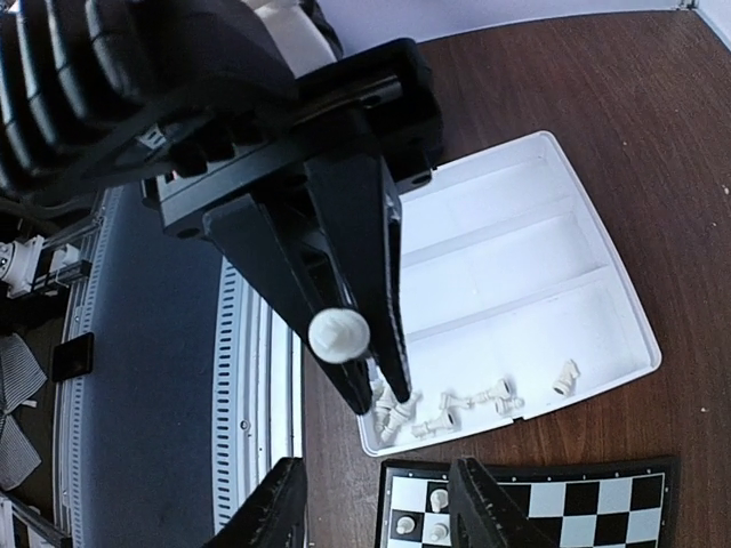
Q: hey which is further back, the spot at (202, 209) or the spot at (629, 376)
A) the spot at (202, 209)
B) the spot at (629, 376)
A: B)
Q: The spot at (382, 277) is less than 4 cm from camera, true?
A) No
B) Yes
A: A)
Q: From the camera's point of view, how much farther is the spot at (56, 432) than the spot at (426, 203)?
A) 14 cm
B) 9 cm
A: B)
Q: In this picture, how far from the camera is the spot at (201, 257)?
A) 53 cm
B) 25 cm
A: A)
